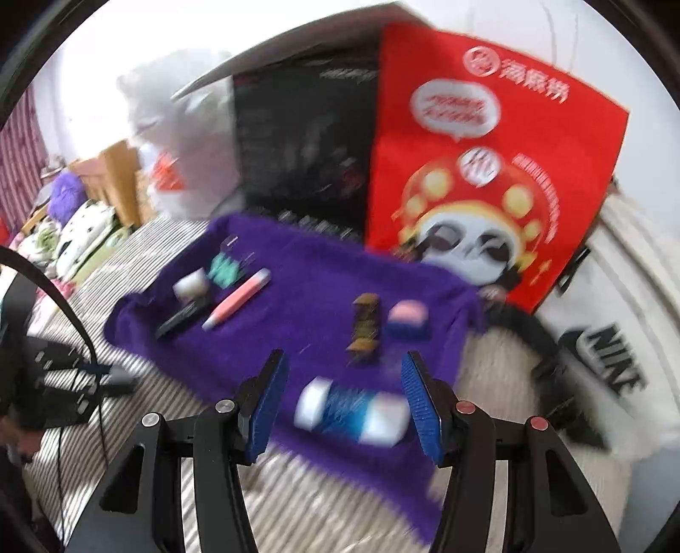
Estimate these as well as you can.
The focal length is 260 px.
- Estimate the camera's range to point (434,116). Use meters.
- Roughly 0.182 meters from the viewpoint.
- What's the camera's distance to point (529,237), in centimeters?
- Maybe 20.5 centimeters.
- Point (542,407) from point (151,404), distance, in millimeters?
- About 389 millimeters, straight-line.
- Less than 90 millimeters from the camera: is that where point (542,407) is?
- nope
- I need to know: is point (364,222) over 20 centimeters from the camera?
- yep
